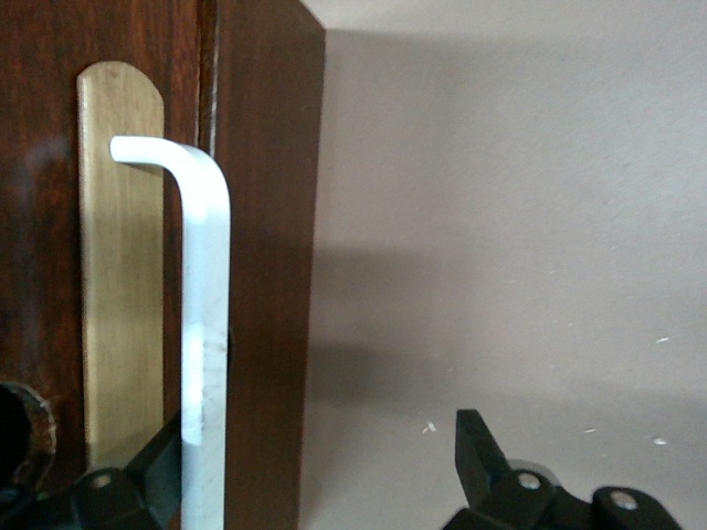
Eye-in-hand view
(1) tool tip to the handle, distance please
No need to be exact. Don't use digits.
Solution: ten centimetres
